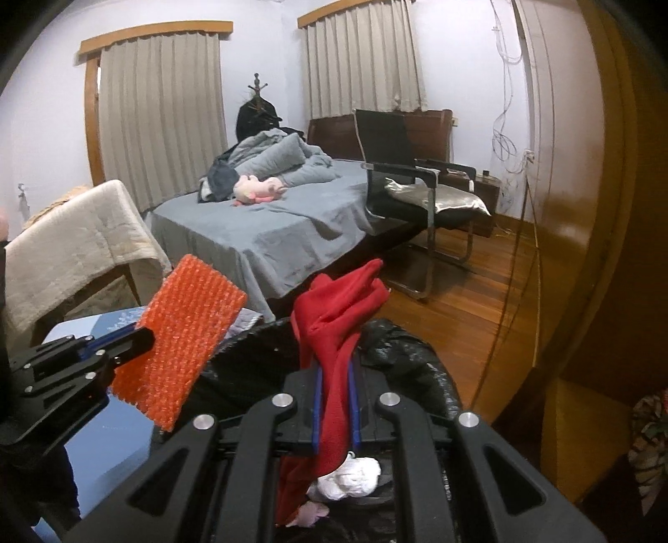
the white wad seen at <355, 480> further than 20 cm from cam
Yes.
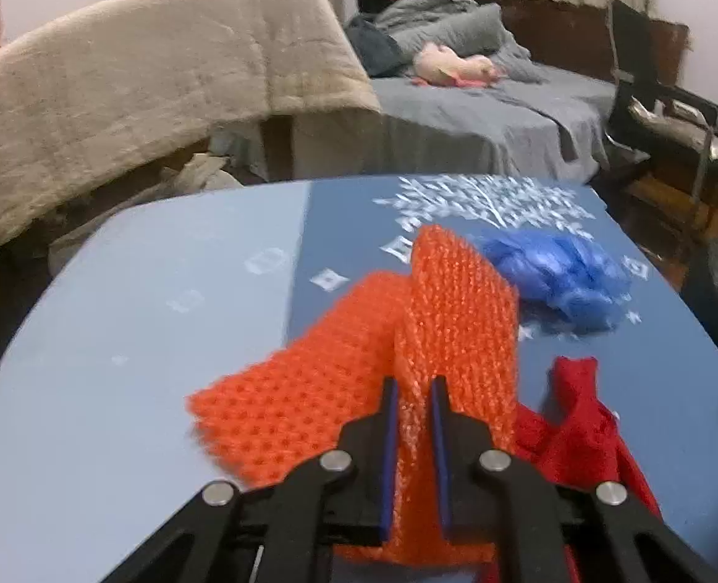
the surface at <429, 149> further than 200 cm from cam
No.
